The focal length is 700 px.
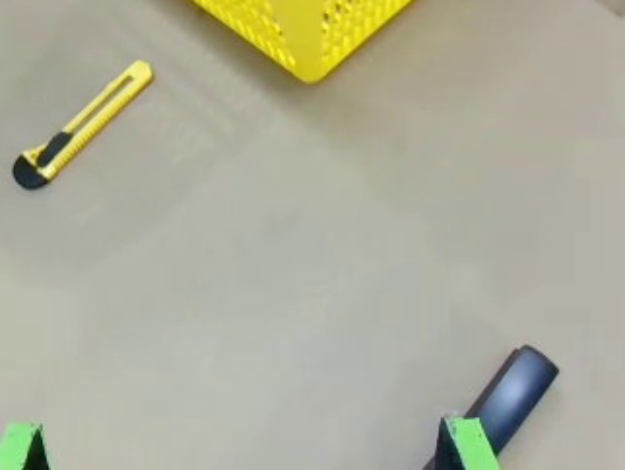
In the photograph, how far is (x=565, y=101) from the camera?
523mm

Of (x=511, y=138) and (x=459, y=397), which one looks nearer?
(x=459, y=397)

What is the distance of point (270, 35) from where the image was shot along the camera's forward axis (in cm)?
50.1

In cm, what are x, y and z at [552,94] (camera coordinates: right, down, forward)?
(18.9, -10.8, 52.7)

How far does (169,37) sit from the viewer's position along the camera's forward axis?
0.59m

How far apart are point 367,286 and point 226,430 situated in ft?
0.45

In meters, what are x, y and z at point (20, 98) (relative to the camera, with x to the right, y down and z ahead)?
(-0.256, -0.121, 0.579)

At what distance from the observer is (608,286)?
0.47 meters

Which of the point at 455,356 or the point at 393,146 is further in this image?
the point at 393,146

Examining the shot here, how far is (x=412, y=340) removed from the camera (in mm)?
468

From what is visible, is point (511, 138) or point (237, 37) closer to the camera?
point (511, 138)

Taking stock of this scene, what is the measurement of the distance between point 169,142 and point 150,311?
5.42 inches

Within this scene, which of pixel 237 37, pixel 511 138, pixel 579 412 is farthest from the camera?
pixel 237 37

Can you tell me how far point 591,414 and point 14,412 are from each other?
1.320 feet

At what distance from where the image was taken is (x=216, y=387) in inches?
18.45

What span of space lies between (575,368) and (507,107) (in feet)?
0.66

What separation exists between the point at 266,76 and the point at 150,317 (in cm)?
21.3

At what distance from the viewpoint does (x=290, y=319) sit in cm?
48.3

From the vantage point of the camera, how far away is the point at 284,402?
46.1 cm

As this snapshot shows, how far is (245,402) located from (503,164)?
0.25 metres

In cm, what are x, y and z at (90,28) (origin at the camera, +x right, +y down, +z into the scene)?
(-19.9, -18.8, 60.0)

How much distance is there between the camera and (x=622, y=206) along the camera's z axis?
0.49 m

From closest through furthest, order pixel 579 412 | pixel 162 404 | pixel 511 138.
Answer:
pixel 579 412
pixel 162 404
pixel 511 138
